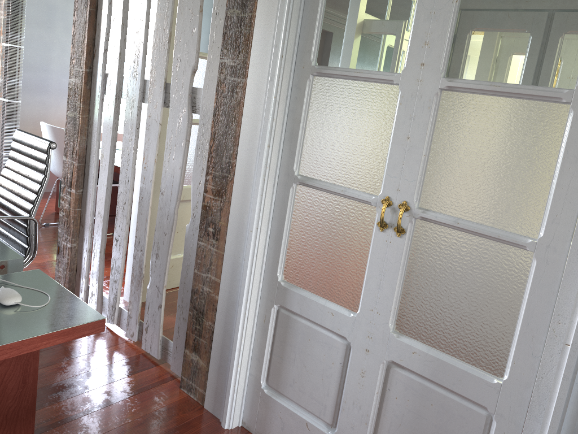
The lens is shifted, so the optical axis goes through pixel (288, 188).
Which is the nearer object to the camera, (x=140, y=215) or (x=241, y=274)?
(x=241, y=274)

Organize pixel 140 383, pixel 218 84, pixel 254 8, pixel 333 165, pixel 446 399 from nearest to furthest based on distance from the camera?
pixel 446 399 → pixel 333 165 → pixel 254 8 → pixel 218 84 → pixel 140 383

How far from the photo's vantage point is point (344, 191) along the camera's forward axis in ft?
5.82

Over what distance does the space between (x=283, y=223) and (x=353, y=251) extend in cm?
33

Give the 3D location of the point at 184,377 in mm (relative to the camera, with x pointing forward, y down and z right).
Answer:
(2331, 877, -486)

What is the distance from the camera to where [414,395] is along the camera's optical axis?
164 cm

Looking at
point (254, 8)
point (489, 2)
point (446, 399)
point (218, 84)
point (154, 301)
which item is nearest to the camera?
point (489, 2)

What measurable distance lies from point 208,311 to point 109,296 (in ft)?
2.95

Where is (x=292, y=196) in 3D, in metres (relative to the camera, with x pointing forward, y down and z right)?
(1.94, 0.03, 0.01)

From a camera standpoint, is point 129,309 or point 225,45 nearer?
point 225,45

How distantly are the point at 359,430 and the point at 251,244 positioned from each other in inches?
30.7

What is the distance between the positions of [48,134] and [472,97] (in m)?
3.63

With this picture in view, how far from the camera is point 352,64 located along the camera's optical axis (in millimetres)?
1749

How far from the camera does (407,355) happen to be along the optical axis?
1.64 m

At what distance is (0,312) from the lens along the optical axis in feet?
4.41

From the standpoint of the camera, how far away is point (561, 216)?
133cm

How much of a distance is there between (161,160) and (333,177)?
1570 mm

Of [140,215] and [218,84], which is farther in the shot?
[140,215]

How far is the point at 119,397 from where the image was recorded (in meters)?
2.23

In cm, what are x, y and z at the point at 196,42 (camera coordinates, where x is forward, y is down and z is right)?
(225, -66, -42)

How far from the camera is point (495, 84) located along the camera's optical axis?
56.6 inches

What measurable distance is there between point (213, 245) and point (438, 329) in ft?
3.31

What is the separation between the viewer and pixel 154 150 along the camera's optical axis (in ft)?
8.14
